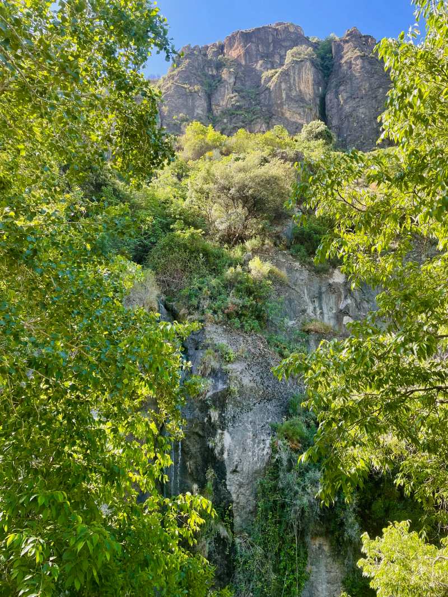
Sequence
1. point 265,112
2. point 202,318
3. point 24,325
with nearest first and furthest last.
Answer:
point 24,325, point 202,318, point 265,112

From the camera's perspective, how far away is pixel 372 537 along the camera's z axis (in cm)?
905

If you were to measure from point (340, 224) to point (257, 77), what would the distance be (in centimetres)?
4302

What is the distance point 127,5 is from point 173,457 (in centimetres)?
956

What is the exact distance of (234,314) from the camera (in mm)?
13227

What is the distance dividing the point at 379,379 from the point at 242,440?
740 centimetres

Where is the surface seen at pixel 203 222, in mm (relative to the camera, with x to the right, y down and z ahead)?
(-928, -3432, 16750)

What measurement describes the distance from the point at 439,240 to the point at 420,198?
0.55 metres

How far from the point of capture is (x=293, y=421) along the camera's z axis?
10.3 metres

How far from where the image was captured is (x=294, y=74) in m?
37.2

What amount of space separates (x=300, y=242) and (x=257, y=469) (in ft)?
36.3

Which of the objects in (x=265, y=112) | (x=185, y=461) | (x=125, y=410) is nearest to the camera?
(x=125, y=410)

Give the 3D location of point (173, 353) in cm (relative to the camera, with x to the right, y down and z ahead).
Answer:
(-62, 68, 454)

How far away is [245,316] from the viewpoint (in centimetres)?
1340

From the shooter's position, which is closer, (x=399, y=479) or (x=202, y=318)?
(x=399, y=479)

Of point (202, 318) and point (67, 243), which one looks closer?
point (67, 243)

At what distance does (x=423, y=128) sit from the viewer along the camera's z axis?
3678mm

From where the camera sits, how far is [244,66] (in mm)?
41875

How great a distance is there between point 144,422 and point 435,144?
3990 mm

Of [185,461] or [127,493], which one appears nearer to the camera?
[127,493]

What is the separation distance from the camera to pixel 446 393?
351cm

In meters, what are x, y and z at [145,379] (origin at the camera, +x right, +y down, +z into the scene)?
(-0.74, 0.77, 3.48)

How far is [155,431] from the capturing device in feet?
14.0
